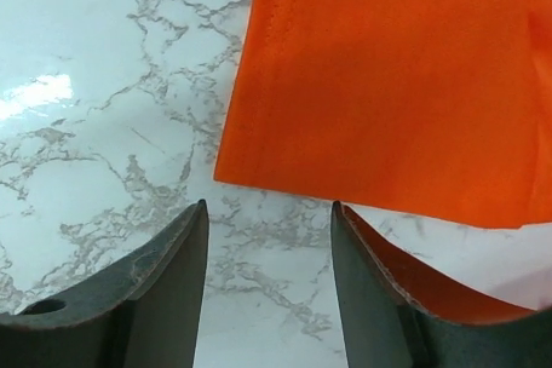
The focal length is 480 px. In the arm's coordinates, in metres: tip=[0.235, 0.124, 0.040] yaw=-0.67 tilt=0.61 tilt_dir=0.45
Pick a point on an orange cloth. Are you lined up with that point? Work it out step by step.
Orange cloth: at (452, 61)
Where the gripper would land if lowered straight down: (243, 186)
Offset right in the image ≈ 0.082 m
Offset up in the image ≈ 0.043 m
Image right, in the arm's axes = (cos(yaw), sin(yaw)) = (cos(-0.67), sin(-0.67)) = (0.784, -0.621)
Image up, in the arm's axes = (-sin(yaw), cos(yaw)) = (0.621, 0.784)
Move = offset right × image right + offset up × image up = 0.082 × (0.784, -0.621) + 0.043 × (0.621, 0.784) = (0.091, -0.017) m
New position = tip + move = (0.235, 0.124) + (0.091, -0.017) = (0.326, 0.107) m
Distance to move = √(0.091² + (-0.017)²) = 0.093 m
Lined up (within 0.02 m)? 0.093 ≥ 0.02, so no
